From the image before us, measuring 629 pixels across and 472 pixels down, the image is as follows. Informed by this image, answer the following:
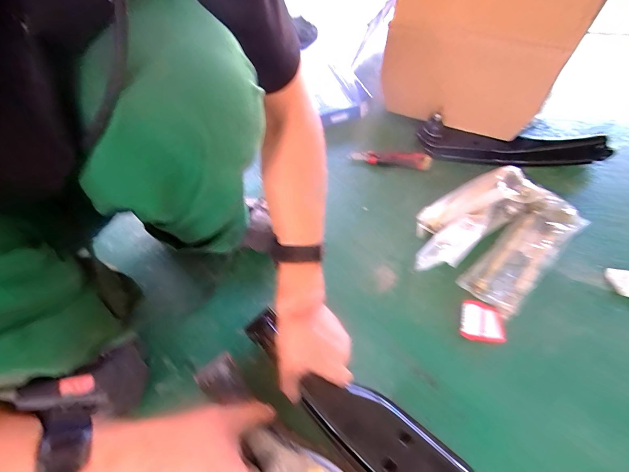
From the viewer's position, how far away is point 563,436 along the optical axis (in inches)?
14.46

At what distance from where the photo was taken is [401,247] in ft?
1.705

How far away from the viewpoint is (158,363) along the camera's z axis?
0.441 meters

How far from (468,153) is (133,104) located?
2.111 ft

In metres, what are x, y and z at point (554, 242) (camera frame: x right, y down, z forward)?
(0.388, 0.011, 0.465)

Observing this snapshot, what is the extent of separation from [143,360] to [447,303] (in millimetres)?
482

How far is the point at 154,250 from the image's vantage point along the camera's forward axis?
567 millimetres

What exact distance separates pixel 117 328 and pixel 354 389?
1.021 ft

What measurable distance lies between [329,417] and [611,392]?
1.272 ft

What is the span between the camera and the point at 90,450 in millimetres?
258

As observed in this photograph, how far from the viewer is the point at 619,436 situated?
14.52 inches

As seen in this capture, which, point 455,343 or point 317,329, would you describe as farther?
point 455,343

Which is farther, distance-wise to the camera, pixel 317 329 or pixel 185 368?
pixel 185 368

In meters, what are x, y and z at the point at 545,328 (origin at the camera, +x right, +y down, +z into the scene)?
(0.345, 0.138, 0.429)

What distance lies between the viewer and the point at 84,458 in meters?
0.253

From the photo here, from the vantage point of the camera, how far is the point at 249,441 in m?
0.345

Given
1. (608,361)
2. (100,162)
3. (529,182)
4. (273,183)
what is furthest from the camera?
(529,182)

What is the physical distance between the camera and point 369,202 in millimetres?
583

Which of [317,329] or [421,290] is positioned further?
[421,290]

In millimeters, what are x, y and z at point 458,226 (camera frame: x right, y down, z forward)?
(239, -15, 477)

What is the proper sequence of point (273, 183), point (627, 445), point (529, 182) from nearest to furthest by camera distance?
point (273, 183) < point (627, 445) < point (529, 182)

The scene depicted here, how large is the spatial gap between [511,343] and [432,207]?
24.9 centimetres

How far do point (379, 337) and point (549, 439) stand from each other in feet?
0.772
